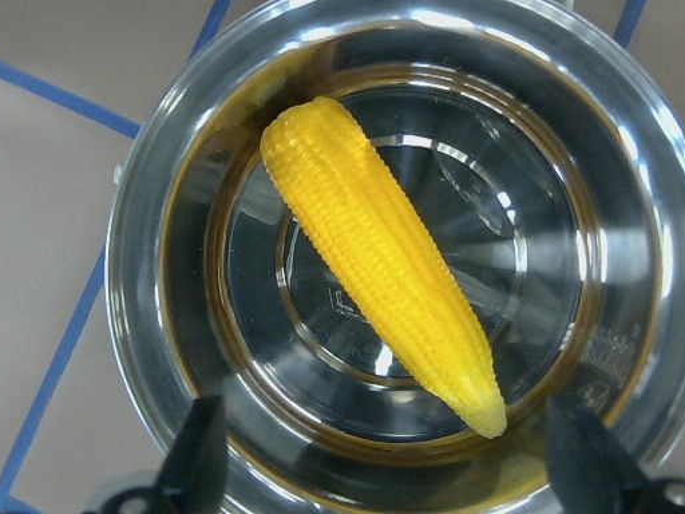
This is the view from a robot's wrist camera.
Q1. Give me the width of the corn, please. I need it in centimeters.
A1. about 4.4 centimeters

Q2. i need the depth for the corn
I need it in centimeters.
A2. about 28.3 centimeters

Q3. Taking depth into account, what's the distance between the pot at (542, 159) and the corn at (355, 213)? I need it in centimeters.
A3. about 9.9 centimeters

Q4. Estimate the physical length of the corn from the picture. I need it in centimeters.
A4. about 17.9 centimeters

